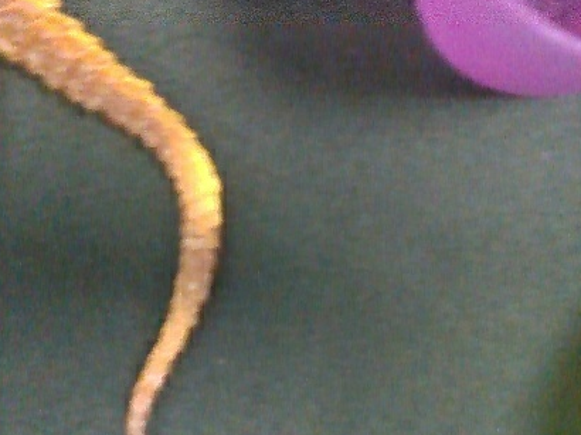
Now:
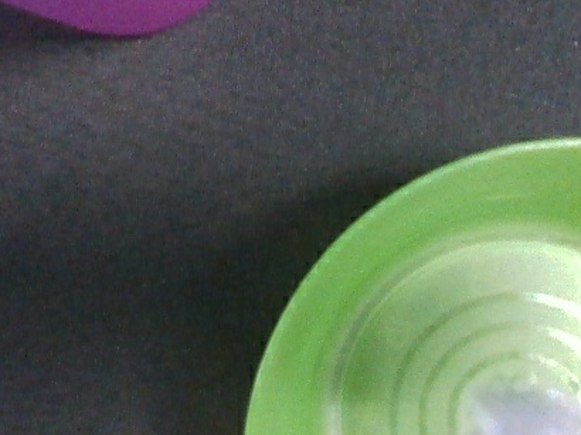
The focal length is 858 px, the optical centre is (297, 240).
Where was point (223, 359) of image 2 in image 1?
out of view
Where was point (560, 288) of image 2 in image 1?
out of view
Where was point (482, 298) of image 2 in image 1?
out of view
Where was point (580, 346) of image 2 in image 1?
out of view
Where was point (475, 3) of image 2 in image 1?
out of view
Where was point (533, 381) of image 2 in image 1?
out of view
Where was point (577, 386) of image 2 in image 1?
out of view
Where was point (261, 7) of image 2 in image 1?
out of view
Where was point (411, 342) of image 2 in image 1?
out of view
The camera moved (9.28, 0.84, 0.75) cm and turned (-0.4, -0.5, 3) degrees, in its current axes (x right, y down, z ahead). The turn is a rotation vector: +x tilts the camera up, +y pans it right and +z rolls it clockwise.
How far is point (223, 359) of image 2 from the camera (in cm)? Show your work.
Same point in image 1: out of view, so can't triangulate
Depth by eye ≈ 20.1 cm
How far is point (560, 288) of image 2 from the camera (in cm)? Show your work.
Same point in image 1: out of view, so can't triangulate
Depth by eye ≈ 19.7 cm
